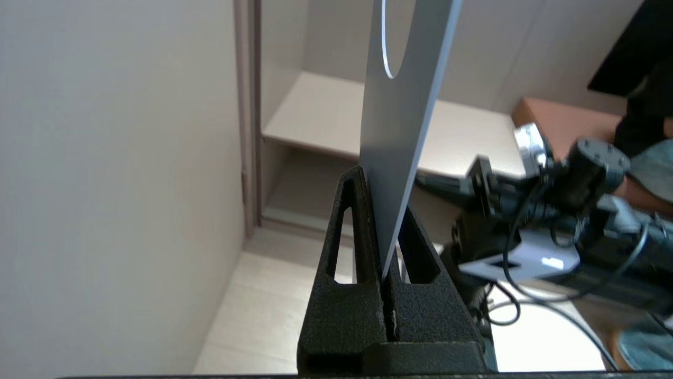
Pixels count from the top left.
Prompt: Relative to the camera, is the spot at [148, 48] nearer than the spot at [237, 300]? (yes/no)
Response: Yes

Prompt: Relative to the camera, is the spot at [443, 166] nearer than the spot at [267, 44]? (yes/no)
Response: No

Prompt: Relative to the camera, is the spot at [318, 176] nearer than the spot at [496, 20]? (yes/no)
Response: No

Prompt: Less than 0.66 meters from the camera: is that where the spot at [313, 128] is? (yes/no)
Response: No

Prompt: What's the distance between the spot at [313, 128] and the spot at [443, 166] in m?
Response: 0.420 meters

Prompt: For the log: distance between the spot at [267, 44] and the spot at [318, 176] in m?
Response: 0.690 meters

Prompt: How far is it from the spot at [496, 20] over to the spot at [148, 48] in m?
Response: 1.129 meters

